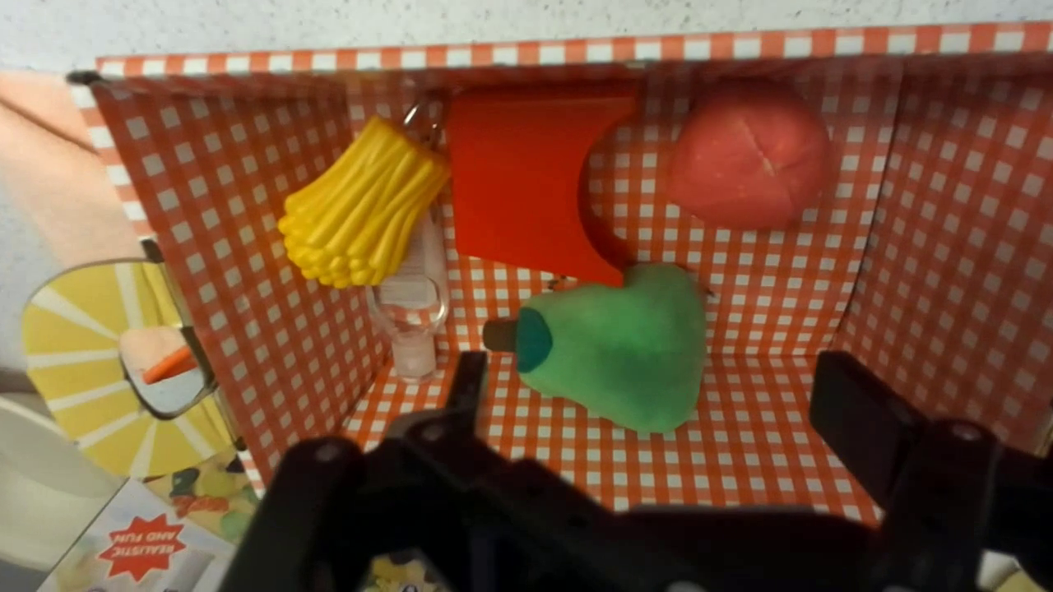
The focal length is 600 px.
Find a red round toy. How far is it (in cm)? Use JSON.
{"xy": [753, 155], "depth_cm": 18.7}
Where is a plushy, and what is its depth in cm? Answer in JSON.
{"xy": [613, 346], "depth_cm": 22.7}
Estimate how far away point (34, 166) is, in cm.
24.4
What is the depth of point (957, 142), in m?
0.200
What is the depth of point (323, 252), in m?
0.212
